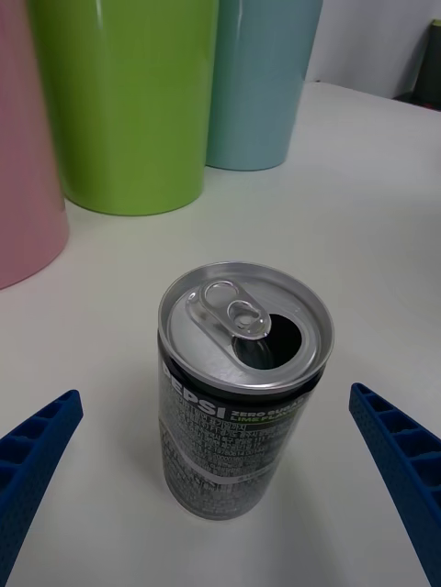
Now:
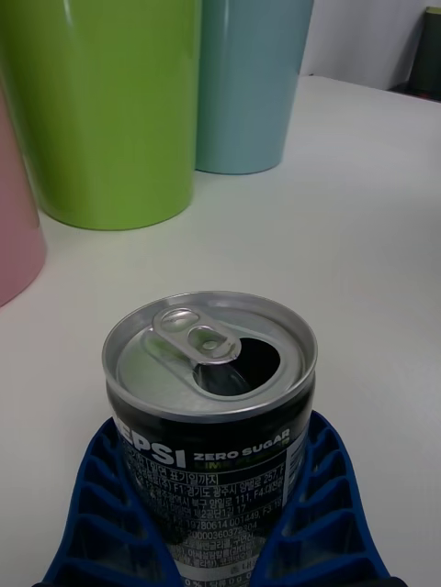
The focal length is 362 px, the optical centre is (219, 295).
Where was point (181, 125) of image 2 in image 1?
[195, 121]
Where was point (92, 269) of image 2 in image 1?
[110, 249]
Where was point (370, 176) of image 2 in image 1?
[370, 177]
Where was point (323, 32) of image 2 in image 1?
[331, 41]
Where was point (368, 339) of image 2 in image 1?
[360, 317]
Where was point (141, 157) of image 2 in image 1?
[158, 149]
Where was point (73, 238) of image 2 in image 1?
[93, 221]
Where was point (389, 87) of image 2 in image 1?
[393, 96]
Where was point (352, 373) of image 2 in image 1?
[343, 345]
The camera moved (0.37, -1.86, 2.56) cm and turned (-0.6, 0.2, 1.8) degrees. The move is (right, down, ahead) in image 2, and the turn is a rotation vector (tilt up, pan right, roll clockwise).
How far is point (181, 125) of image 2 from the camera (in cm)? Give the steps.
Same point in image 1: (195, 121)
Lens distortion: small
With the camera's turn undone = (195, 121) rotated by (0.6, -0.2, -1.8) degrees = (188, 117)
Disparity in y = 117 - 125 = -8 px, too small to triangulate
Depth: about 28.5 cm
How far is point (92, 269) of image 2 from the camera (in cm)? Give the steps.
Same point in image 1: (110, 249)
Lens distortion: small
With the camera's turn undone = (110, 249) rotated by (0.6, -0.2, -1.8) degrees = (107, 249)
Disparity in y = 249 - 269 = -20 px
Pixels from centre = 249 - 295 = -46 px
Depth = (focal length * move down - pixels from centre * move ahead) / disparity = (362 * (-1.86) - (-46) * 2.56) / (-20) = (-673.32 - (-117.76)) / (-20) = -555.56 / (-20) = 27.8 cm
